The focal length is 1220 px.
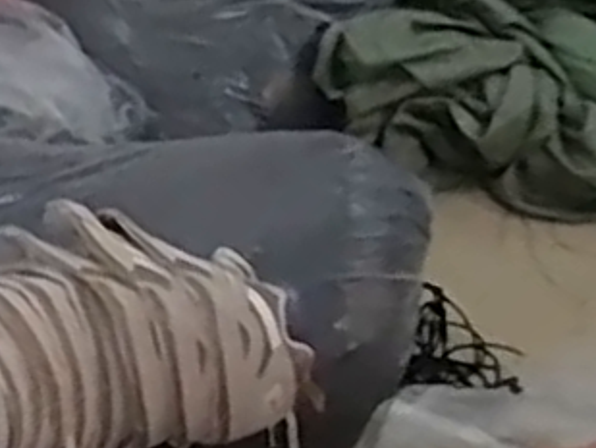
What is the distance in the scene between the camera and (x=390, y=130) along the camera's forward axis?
1.513m

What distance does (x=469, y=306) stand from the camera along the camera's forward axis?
1323 mm

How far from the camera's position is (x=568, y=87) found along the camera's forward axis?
1.550 meters

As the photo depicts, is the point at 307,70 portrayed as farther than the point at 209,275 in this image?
Yes

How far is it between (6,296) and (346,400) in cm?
33.9

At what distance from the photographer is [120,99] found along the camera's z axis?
1.423m

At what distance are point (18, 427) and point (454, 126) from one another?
77.6 cm

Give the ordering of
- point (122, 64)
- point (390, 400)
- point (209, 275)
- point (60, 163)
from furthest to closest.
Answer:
point (122, 64), point (60, 163), point (390, 400), point (209, 275)

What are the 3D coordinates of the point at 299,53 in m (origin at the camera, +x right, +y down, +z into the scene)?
(0.002, -0.208, 1.488)

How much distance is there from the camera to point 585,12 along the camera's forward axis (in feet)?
5.327

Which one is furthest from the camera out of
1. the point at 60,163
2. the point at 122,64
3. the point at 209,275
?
the point at 122,64

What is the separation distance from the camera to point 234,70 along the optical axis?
4.718 ft

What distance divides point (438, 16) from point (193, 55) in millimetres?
336

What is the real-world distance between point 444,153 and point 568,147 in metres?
0.151

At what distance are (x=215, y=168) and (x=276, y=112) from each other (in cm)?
25.4

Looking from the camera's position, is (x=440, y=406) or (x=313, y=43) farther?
(x=313, y=43)

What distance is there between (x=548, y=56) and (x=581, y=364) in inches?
17.48

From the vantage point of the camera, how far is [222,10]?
1.473 meters

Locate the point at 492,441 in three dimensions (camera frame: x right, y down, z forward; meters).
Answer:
(0.173, 0.194, 1.109)

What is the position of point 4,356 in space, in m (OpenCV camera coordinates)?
(-0.216, 0.097, 0.888)

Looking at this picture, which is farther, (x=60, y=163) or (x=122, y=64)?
(x=122, y=64)

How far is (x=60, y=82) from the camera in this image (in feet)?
4.483

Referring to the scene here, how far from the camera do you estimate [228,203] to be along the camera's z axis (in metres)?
1.207
